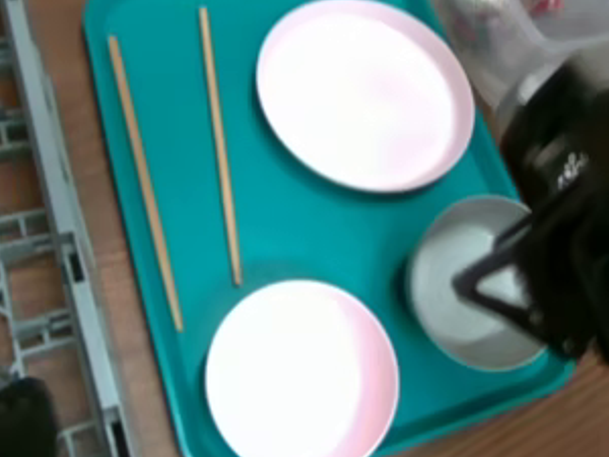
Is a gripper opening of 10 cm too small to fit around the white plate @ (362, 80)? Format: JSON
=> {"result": true}
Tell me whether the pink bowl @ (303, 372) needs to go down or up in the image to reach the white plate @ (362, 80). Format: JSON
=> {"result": "up"}
